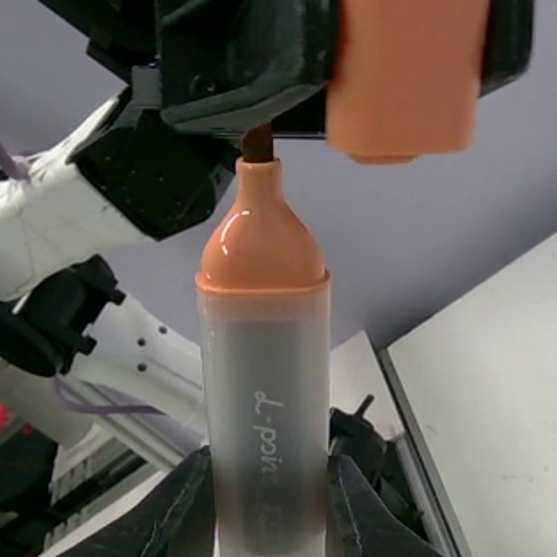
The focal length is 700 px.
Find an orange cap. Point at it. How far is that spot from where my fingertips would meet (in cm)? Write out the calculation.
Where the fingertips would meet: pixel (270, 469), depth ≈ 14.9 cm
Orange cap: pixel (259, 252), depth ≈ 11.7 cm
Forward = object depth - fingertip depth = 11.7 - 14.9 = -3.2 cm
Right of the fingertips ≈ 0.0 cm
Down from the fingertips ≈ -4.0 cm
Distance = sqrt(forward^2 + right^2 + down^2) = sqrt((-3.2)^2 + 0.0^2 + (-4.0)^2) = 5.1 cm
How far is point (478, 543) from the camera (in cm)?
59.5
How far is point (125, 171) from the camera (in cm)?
31.1
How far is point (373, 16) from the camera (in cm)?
9.9
